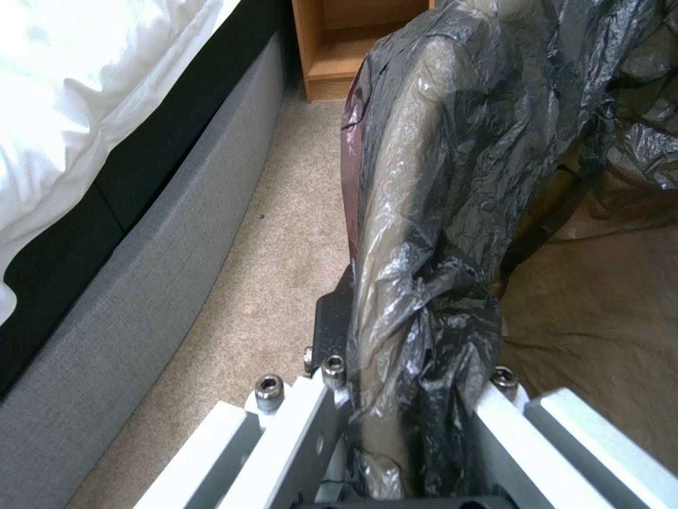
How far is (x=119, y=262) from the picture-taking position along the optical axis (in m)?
0.53

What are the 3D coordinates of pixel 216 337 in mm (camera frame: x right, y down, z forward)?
(-239, 118, 675)

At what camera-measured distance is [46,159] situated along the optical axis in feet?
1.17

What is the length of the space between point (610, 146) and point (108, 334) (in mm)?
609

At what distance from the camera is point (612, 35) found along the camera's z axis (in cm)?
13.3

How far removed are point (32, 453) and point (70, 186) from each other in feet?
0.90

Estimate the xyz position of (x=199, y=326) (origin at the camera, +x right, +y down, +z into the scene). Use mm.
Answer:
(-283, 107, 702)

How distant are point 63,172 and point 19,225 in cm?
6.1

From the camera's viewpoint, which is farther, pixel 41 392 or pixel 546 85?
pixel 41 392

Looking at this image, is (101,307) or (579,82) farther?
(101,307)

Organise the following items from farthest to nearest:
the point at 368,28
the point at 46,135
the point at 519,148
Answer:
1. the point at 368,28
2. the point at 46,135
3. the point at 519,148

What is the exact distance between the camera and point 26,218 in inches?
13.36

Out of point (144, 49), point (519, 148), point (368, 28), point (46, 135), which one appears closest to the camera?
point (519, 148)

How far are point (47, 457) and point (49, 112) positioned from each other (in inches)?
13.58

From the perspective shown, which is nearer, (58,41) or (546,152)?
(546,152)

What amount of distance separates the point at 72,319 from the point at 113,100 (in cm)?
23.5

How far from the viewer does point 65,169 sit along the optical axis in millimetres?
373

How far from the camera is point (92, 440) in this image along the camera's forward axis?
52.7 centimetres

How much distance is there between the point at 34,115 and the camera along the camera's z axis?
0.35m

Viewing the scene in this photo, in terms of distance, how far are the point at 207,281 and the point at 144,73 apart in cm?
35.1

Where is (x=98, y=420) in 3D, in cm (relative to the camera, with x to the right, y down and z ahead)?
(-37.1, 18.9, 52.9)

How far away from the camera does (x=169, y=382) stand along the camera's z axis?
63.1cm

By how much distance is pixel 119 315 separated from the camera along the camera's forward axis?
531mm
